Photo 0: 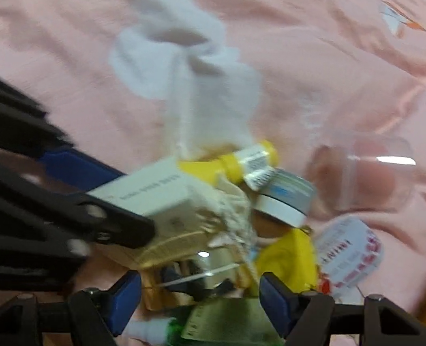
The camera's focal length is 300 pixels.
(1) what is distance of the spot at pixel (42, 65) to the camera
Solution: Roughly 164 millimeters
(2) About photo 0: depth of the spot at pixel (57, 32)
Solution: Roughly 170 millimeters
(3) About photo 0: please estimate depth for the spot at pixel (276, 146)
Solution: Roughly 235 millimeters
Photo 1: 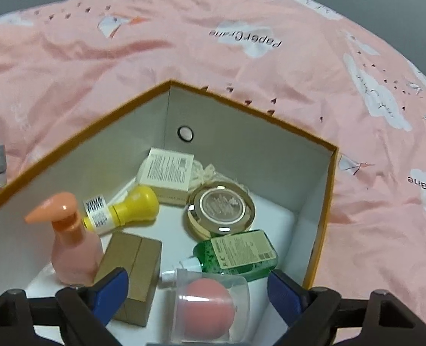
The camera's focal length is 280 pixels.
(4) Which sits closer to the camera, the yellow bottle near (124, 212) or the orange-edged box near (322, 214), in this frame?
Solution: The orange-edged box
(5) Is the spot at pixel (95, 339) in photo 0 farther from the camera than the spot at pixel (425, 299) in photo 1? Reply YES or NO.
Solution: NO
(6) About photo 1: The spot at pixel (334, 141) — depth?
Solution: Roughly 448 millimeters
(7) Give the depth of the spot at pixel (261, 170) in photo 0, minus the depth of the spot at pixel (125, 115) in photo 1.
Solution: -54 millimeters
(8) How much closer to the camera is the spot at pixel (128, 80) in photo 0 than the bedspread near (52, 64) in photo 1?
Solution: 179 millimeters
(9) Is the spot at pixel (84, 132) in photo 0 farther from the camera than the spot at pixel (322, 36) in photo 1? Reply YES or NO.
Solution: NO
